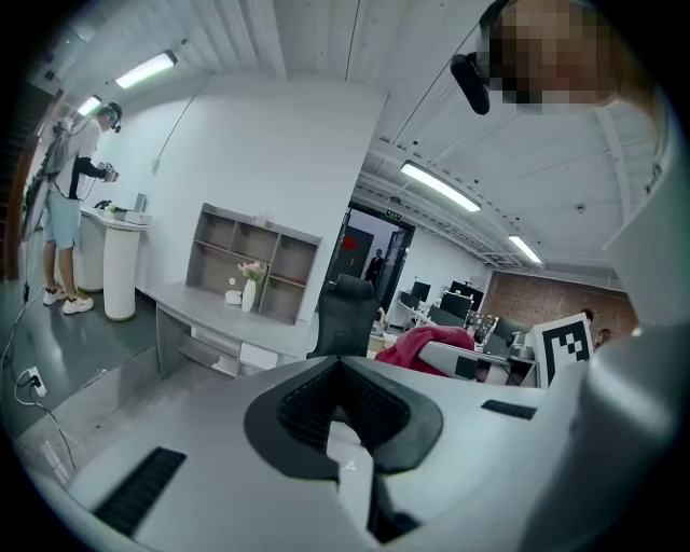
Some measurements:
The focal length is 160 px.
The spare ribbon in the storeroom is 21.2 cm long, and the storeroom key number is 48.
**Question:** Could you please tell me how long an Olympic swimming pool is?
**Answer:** An Olympic swimming pool is 50 metres long.

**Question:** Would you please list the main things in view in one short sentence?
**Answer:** I can see a grey desk with shelves, a vase of flowers, a black chair, a red cloth, ceiling lights, computer monitors, a black-and-white marker and some people.

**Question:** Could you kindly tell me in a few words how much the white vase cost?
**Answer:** Sorry, I can't tell its price.

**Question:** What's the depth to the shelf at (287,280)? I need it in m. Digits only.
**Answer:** 1.00

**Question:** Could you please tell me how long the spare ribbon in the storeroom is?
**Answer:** The spare ribbon is 21.2 cm long.

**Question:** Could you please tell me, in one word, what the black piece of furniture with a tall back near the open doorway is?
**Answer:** Chair

